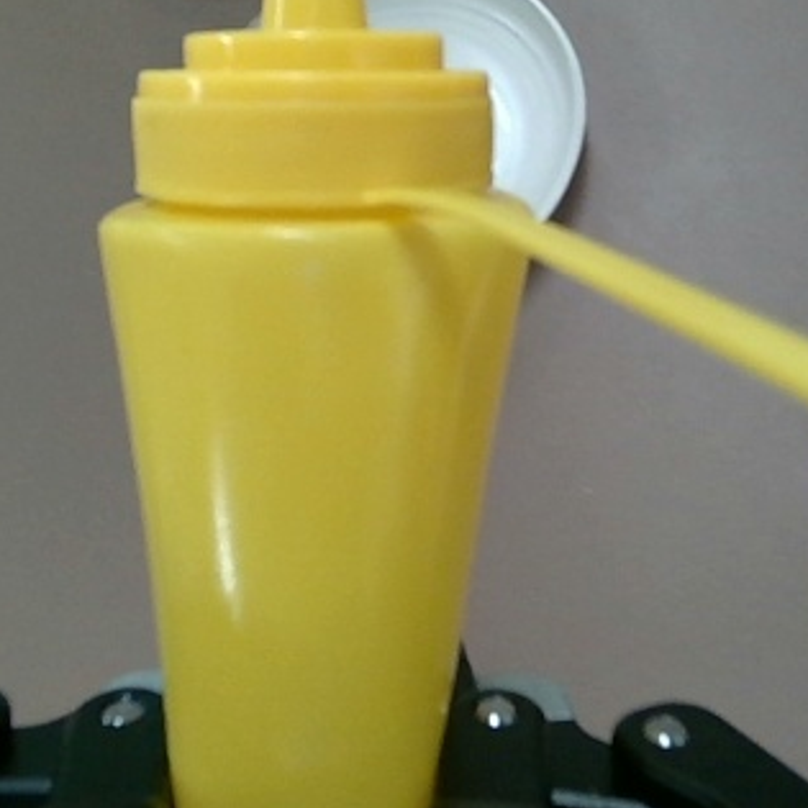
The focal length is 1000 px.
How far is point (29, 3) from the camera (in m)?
0.612
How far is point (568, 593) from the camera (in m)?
0.416
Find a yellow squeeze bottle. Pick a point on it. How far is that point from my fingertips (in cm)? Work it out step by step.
Where the fingertips would meet: pixel (369, 640), depth: about 16.4 cm
Yellow squeeze bottle: pixel (311, 332), depth: about 9.3 cm
Forward = object depth - fingertip depth = 9.3 - 16.4 = -7.1 cm
Right of the fingertips: about -0.1 cm
Down from the fingertips: about -5.5 cm
Distance = sqrt(forward^2 + right^2 + down^2) = sqrt((-7.1)^2 + (-0.1)^2 + (-5.5)^2) = 9.0 cm
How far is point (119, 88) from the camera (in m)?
0.572
